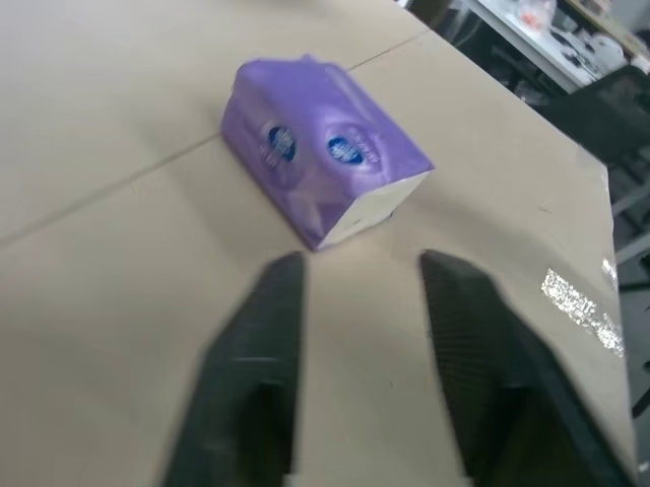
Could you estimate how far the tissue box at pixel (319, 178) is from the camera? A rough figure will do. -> 8 in
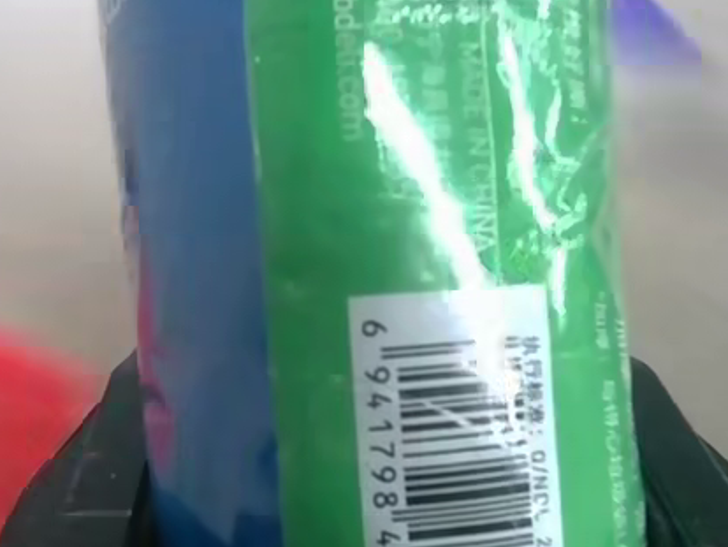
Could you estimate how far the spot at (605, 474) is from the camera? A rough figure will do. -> 2 in
